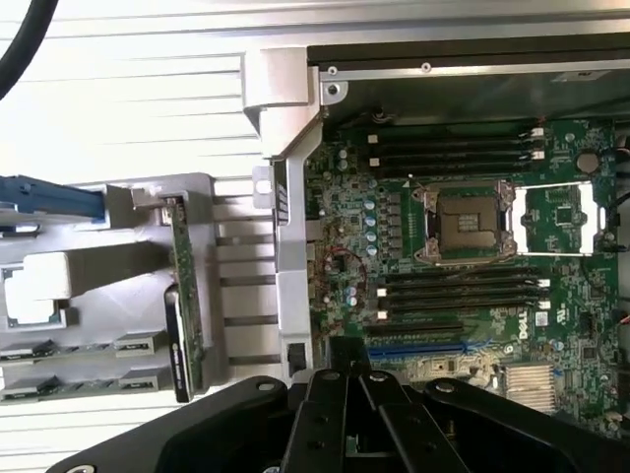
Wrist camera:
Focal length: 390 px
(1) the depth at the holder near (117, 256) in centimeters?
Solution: 29.8 centimetres
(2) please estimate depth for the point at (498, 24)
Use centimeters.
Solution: 36.7 centimetres
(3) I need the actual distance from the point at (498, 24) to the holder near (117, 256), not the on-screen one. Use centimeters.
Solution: 40.1 centimetres
